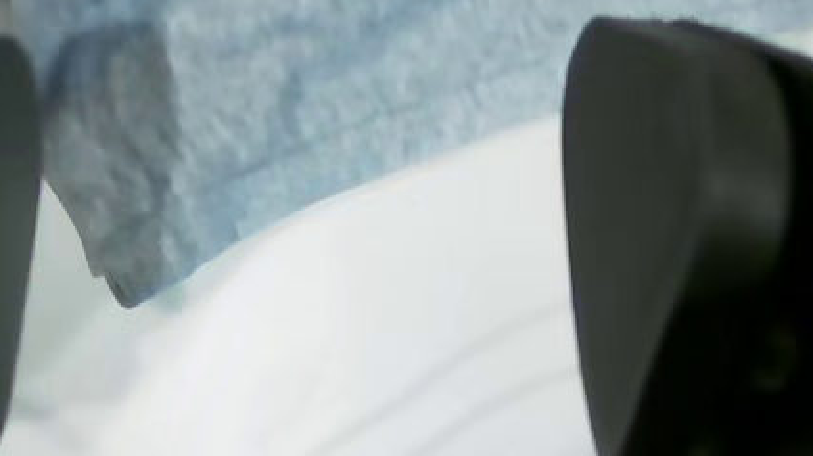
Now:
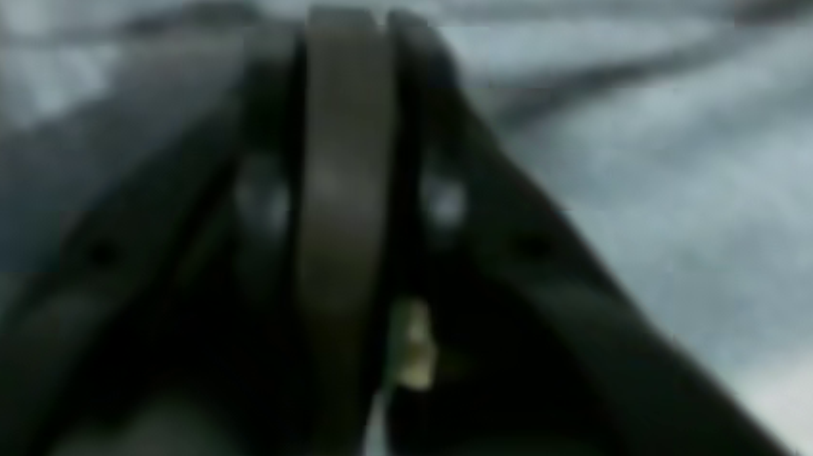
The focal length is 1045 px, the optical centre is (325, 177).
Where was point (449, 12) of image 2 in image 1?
out of view
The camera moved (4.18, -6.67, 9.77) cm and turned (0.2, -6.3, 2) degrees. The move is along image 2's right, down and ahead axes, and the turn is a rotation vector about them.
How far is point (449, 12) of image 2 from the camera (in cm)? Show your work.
In image 1: out of view, so can't triangulate
Depth ≈ 15.1 cm
